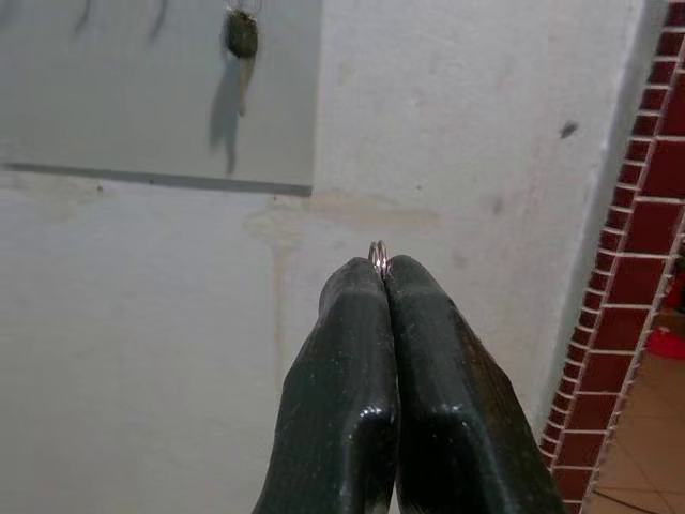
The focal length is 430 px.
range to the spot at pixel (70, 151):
41.6 centimetres.
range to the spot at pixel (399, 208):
41.1 centimetres.
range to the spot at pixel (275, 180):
40.7 centimetres.
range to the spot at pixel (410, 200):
40.8 centimetres.
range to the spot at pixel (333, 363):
6.2 centimetres.
